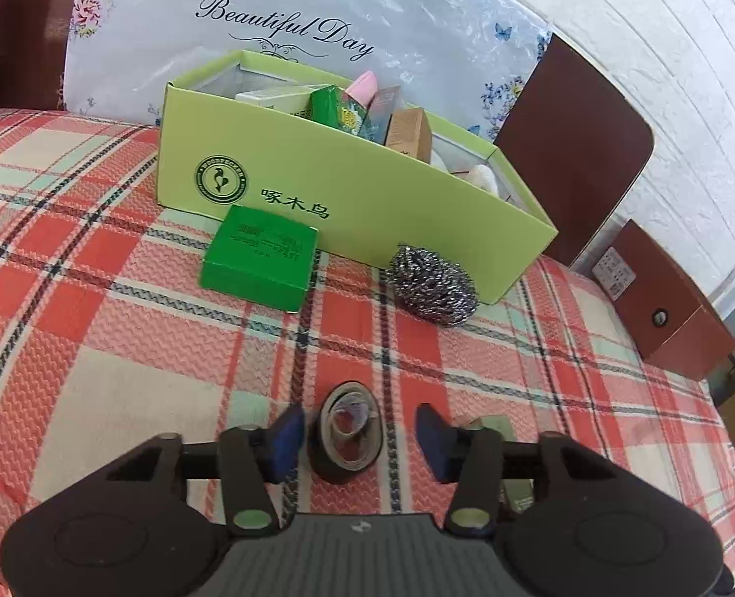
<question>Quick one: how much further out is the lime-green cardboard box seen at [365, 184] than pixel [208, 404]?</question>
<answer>67mm</answer>
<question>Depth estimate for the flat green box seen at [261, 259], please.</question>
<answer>198mm</answer>
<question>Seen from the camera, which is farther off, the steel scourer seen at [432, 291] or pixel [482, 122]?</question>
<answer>pixel [482, 122]</answer>
